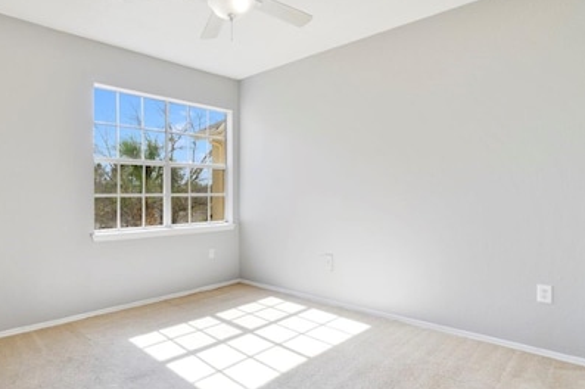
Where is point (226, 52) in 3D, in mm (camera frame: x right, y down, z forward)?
(-673, -1410, 3951)

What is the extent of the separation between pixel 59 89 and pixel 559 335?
13.9 ft

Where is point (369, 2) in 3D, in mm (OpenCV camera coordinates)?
(550, -1411, 3004)

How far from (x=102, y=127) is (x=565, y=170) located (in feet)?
12.3

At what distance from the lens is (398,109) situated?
3.51m

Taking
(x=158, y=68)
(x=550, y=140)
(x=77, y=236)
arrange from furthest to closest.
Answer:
(x=158, y=68)
(x=77, y=236)
(x=550, y=140)

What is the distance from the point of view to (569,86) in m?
2.72

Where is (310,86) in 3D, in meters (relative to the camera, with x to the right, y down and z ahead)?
(0.17, -1.11, 4.16)

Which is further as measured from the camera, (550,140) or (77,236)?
(77,236)

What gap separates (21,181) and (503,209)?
3.71 m

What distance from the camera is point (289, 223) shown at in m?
4.37

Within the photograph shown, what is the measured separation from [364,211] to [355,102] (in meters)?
1.02

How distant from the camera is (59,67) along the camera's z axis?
3320mm

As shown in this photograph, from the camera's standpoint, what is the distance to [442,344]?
3.00m

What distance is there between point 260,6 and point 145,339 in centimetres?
249

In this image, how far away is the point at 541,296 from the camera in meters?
2.84

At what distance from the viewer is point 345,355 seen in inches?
109

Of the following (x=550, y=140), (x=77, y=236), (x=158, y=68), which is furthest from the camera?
(x=158, y=68)

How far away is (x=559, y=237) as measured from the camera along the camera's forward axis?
2772 millimetres

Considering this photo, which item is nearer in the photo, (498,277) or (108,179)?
(498,277)

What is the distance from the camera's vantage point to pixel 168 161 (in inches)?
168

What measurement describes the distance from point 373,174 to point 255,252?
179 centimetres

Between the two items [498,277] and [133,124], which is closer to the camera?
[498,277]
